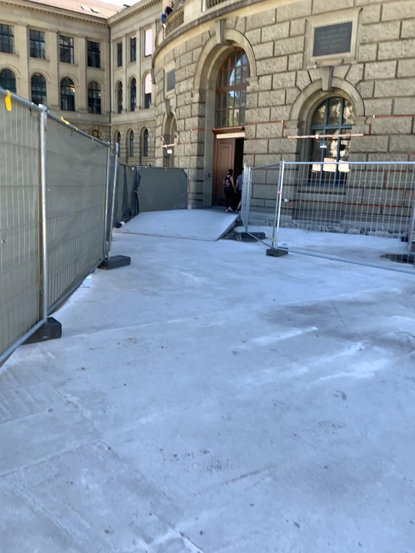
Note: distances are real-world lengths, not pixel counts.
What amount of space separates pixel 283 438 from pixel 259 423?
0.67ft

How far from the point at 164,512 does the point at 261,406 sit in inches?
46.9

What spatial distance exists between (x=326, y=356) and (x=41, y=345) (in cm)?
246

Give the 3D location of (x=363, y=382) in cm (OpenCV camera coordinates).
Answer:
(119, 83, 356)

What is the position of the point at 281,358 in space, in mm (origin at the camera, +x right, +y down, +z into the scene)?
(623, 718, 3963)

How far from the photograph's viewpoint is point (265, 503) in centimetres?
212

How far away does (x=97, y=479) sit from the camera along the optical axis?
2217 mm

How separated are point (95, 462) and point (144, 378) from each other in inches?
42.5

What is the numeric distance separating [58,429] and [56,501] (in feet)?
2.06

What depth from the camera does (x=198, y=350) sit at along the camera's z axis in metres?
4.06

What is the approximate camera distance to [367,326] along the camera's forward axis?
495cm

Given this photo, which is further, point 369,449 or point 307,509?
point 369,449

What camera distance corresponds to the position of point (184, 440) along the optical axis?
2.60 meters

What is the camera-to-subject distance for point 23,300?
3750 millimetres

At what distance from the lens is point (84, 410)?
9.41 ft

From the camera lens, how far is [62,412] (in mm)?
2830

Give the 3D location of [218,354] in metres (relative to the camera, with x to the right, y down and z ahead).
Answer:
(0.09, 0.68, 3.98)

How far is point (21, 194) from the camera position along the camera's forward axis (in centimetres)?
351

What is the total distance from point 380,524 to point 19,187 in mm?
3129
